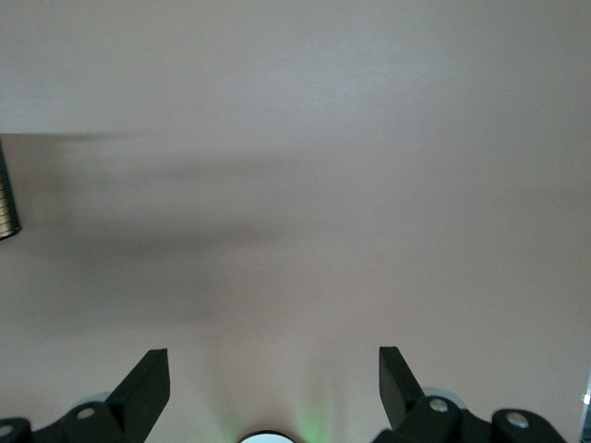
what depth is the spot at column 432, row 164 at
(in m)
0.587
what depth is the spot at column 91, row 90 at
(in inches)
21.0
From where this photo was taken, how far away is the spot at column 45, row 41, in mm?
512
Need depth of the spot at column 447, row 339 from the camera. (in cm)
68.0
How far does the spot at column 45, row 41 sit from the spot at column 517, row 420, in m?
0.673
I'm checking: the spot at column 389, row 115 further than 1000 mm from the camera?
No
